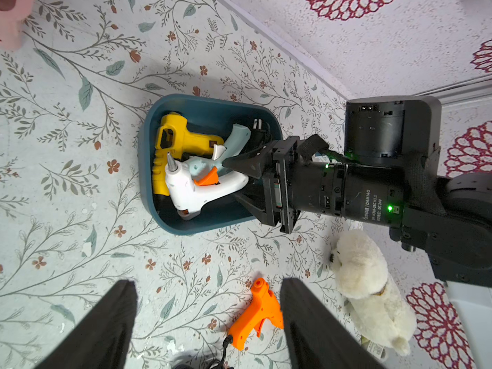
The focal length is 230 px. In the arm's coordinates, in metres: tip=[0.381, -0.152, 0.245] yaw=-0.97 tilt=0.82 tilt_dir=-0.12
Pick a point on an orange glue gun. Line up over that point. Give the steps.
Orange glue gun: pixel (264, 309)
Where the gripper would land: (104, 222)
Gap right in the image: about 0.258 m
Gap up in the image: about -0.159 m
Image right, in the arm's axes = (cos(yaw), sin(yaw)) = (cos(-0.97), sin(-0.97)) = (0.565, -0.825)
Image up, in the arm's axes = (-sin(yaw), cos(yaw)) = (0.825, 0.565)
Move = gap right * image right + gap up * image up = 0.258 * (0.565, -0.825) + (-0.159) * (0.825, 0.565) = (0.015, -0.303) m
Target = tip + move = (0.381, -0.152) + (0.015, -0.303) = (0.396, -0.455) m
Length of the move = sqrt(0.015^2 + (-0.303)^2) = 0.303 m
Lined up to begin with (within 0.02 m)? 0.303 >= 0.02, so no
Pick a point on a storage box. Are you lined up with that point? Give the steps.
Storage box: pixel (210, 115)
Where the gripper would land: (104, 222)
Gap right in the image: about 0.133 m
Gap up in the image: about 0.139 m
Image right, in the arm's axes = (cos(yaw), sin(yaw)) = (cos(-0.97), sin(-0.97)) = (0.565, -0.825)
Image up, in the arm's axes = (-sin(yaw), cos(yaw)) = (0.825, 0.565)
Move = gap right * image right + gap up * image up = 0.133 * (0.565, -0.825) + 0.139 * (0.825, 0.565) = (0.190, -0.031) m
Target = tip + move = (0.381, -0.152) + (0.190, -0.031) = (0.571, -0.183) m
Length of the move = sqrt(0.190^2 + (-0.031)^2) = 0.193 m
Lined up (within 0.02 m)? 0.193 >= 0.02, so no
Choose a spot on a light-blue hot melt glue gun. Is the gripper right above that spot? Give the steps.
Light-blue hot melt glue gun: pixel (199, 164)
Where the gripper would land: (104, 222)
Gap right in the image: about 0.100 m
Gap up in the image: about 0.067 m
Image right, in the arm's axes = (cos(yaw), sin(yaw)) = (cos(-0.97), sin(-0.97)) = (0.565, -0.825)
Image up, in the arm's axes = (-sin(yaw), cos(yaw)) = (0.825, 0.565)
Move = gap right * image right + gap up * image up = 0.100 * (0.565, -0.825) + 0.067 * (0.825, 0.565) = (0.112, -0.045) m
Target = tip + move = (0.381, -0.152) + (0.112, -0.045) = (0.493, -0.197) m
Length of the move = sqrt(0.112^2 + (-0.045)^2) = 0.121 m
Lined up (within 0.02 m)? 0.121 >= 0.02, so no
